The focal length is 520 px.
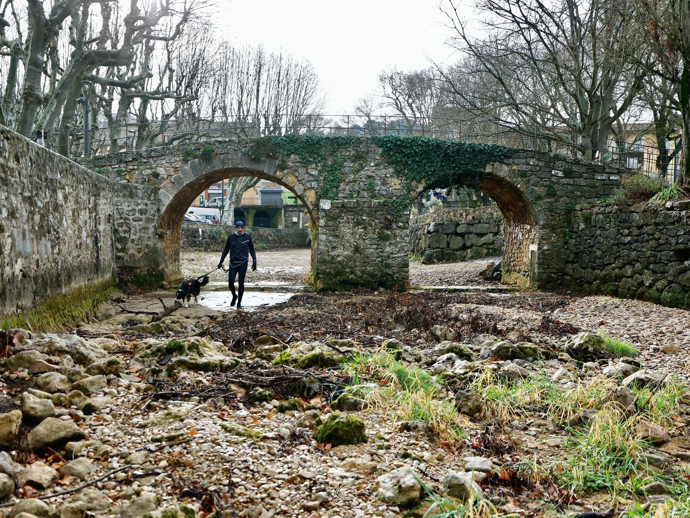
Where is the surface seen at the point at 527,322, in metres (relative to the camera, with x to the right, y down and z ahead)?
(2.90, 1.02, 8.27)

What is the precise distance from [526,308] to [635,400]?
20.6 ft

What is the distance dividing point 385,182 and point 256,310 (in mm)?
5523

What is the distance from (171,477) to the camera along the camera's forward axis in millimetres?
2627

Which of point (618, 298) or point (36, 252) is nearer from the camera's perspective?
point (36, 252)

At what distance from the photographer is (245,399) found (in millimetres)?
3883

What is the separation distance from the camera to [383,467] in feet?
9.55

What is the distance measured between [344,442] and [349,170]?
10.5m

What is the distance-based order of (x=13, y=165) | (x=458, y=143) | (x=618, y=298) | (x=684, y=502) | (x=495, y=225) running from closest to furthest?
1. (x=684, y=502)
2. (x=13, y=165)
3. (x=618, y=298)
4. (x=458, y=143)
5. (x=495, y=225)

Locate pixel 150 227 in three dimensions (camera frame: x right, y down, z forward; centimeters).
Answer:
(-454, -74, 1202)

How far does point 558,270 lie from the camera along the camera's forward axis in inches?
539

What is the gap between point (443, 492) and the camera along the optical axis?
267 cm

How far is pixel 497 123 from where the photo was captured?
16.7 metres

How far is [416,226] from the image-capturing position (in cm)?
2352

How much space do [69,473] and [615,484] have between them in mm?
2912

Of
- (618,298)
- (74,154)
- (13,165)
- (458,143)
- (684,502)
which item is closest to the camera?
(684,502)

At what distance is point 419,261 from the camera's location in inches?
861

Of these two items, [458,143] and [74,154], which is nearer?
[458,143]

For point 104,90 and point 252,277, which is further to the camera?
point 104,90

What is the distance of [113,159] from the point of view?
502 inches

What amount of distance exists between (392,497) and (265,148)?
1117 cm

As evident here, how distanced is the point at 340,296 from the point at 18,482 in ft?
31.8

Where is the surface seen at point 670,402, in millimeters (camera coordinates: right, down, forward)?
(2567, 1133, 4118)
